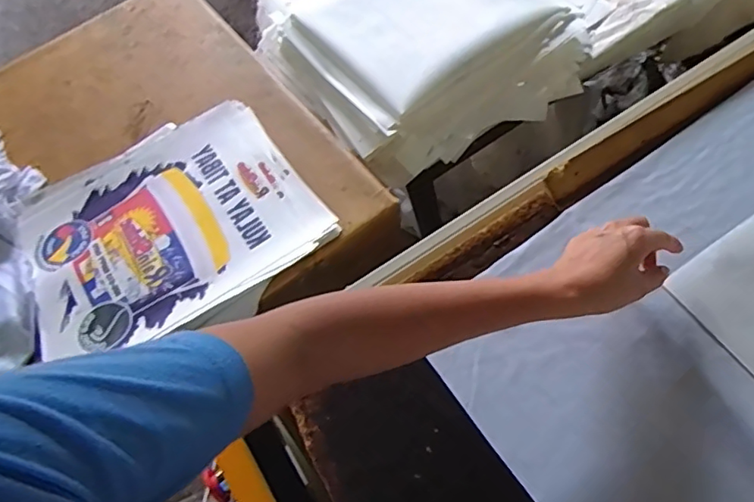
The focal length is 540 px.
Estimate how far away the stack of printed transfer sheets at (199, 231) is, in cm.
80.4
